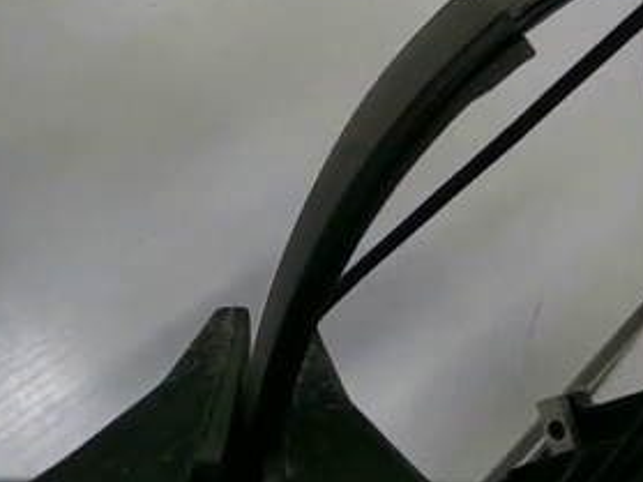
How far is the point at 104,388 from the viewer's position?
0.39 metres

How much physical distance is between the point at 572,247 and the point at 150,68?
0.39 m

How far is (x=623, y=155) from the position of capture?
2.349ft

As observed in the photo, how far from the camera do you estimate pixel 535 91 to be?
0.61m

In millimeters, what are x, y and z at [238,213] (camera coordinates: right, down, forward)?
(-40, -13, 432)

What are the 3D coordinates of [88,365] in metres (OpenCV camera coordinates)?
(-0.097, 0.052, 0.378)

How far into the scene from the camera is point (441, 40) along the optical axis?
93 mm

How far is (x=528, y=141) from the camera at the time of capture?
0.61 metres

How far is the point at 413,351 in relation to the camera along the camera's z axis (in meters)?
0.54

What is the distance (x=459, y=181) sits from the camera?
1.778 ft

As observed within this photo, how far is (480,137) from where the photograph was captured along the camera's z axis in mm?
571

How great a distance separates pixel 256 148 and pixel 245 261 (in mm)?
55

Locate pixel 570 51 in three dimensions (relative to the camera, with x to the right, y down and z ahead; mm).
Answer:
(176, -134, 644)

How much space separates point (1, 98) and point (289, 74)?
15.4cm

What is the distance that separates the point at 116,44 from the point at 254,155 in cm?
9.0

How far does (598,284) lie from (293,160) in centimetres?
34.1

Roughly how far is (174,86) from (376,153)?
1.057ft

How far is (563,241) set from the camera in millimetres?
656

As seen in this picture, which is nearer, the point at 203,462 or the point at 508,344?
the point at 203,462
